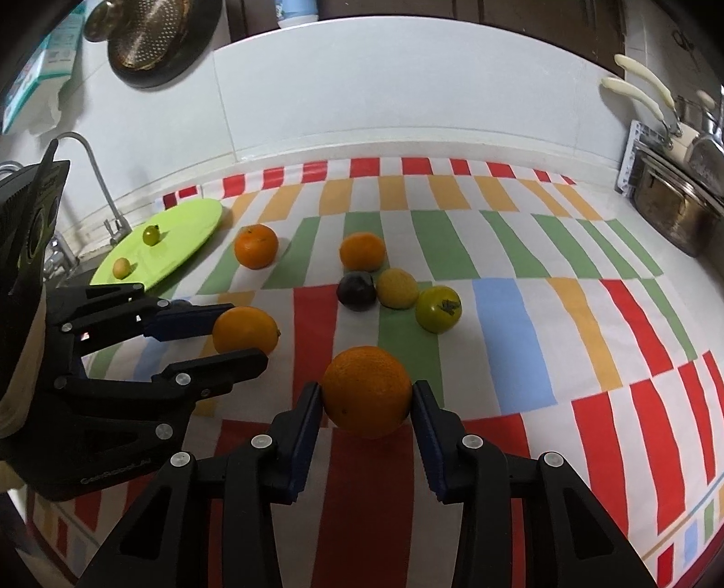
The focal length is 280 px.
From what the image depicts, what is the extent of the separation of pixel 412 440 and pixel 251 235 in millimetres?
199

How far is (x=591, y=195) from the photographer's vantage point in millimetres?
327

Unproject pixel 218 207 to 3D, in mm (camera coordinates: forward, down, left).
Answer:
(314, -112, 182)

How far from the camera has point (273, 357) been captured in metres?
0.172

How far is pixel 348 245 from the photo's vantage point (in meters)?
0.214

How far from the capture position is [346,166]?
38.5 centimetres

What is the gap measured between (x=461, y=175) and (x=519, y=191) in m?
0.086

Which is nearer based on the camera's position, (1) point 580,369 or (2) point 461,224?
(1) point 580,369

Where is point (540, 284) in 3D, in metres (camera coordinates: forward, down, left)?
(0.199, -0.010, -0.146)

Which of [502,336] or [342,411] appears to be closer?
[342,411]

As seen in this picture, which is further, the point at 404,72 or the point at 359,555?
the point at 404,72

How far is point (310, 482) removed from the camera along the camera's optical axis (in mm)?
115

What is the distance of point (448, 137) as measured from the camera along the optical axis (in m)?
0.368

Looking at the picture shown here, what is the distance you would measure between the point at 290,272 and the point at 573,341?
0.751 ft

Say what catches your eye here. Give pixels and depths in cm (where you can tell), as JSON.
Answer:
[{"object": "dark plum", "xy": [357, 290], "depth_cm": 18.3}, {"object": "bigger orange", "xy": [366, 391], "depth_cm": 9.9}, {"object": "round strainer", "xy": [148, 30]}, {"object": "green tomato", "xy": [438, 309], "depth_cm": 16.3}, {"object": "tap", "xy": [104, 187]}, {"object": "yellow fruit", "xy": [397, 288], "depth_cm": 18.2}]

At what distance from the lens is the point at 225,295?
0.220m

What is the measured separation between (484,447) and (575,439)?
102 millimetres

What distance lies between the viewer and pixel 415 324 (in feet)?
0.597
